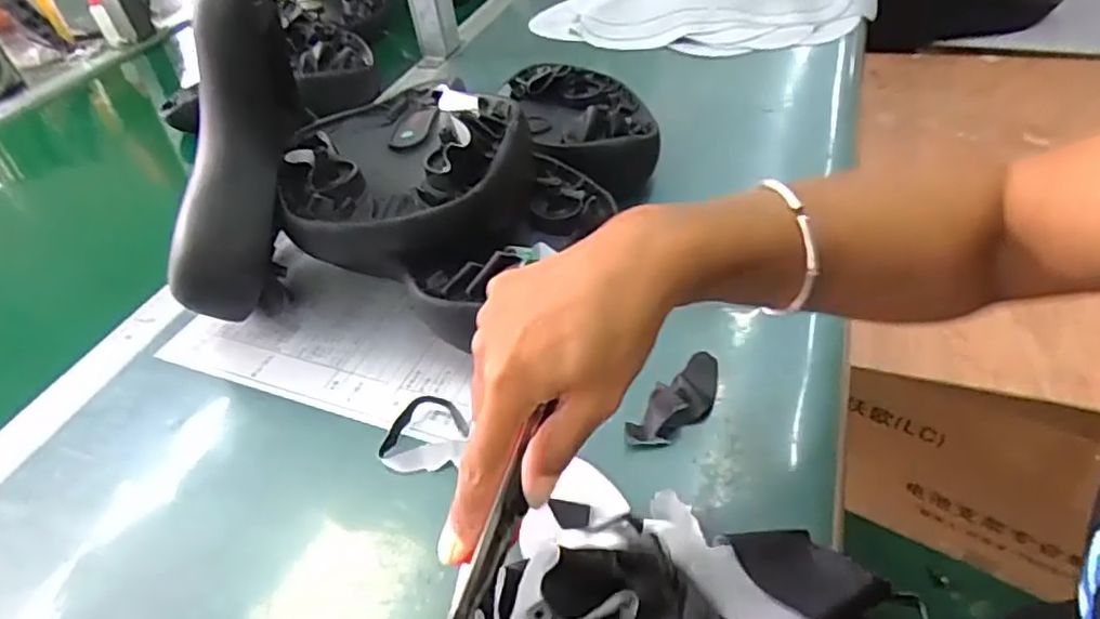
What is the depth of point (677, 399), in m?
0.410
